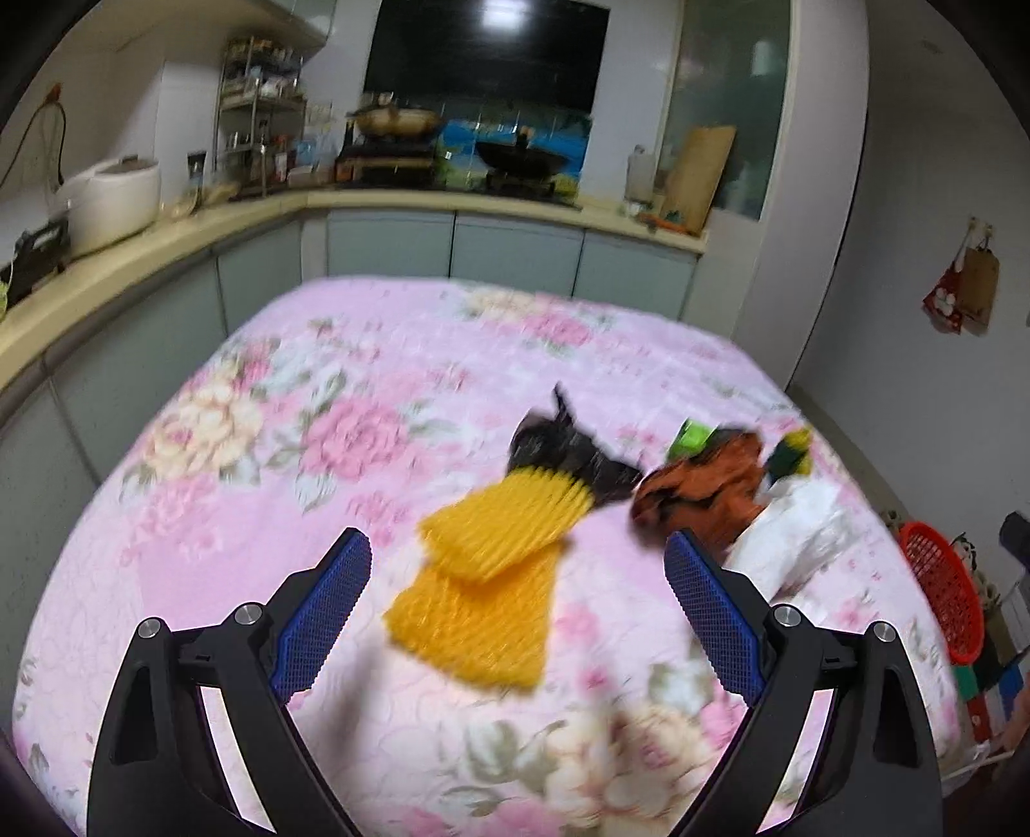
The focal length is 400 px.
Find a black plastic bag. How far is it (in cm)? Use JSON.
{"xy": [545, 443], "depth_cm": 22.3}
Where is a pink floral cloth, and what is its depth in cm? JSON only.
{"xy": [362, 402], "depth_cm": 27.8}
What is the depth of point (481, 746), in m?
0.117
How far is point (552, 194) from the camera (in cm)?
118.7
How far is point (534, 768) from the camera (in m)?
0.111
